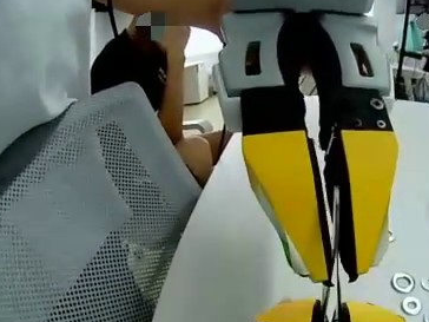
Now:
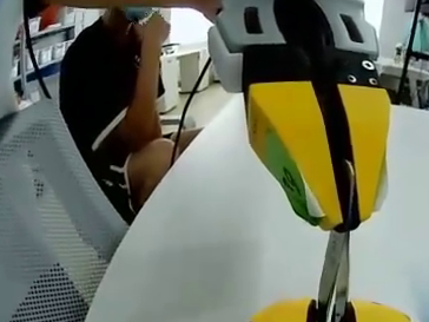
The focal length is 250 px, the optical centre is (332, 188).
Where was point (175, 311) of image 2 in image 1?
[264, 230]
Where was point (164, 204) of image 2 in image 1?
[231, 171]
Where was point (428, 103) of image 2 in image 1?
[423, 99]
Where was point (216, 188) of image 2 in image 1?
hidden
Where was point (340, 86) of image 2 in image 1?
moved
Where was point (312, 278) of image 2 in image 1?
hidden
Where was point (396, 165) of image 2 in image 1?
[403, 141]
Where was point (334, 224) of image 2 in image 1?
moved
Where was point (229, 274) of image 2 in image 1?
hidden
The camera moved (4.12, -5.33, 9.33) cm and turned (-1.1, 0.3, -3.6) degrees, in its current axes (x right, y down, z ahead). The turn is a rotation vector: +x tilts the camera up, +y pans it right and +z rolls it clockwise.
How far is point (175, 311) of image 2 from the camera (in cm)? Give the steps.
Match in image 1: (264, 230)
Lens distortion: too large to triangulate
Depth by eye ≈ 13.0 cm
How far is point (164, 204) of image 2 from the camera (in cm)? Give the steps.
Match in image 1: (231, 171)
Lens distortion: too large to triangulate
Depth by eye ≈ 21.6 cm
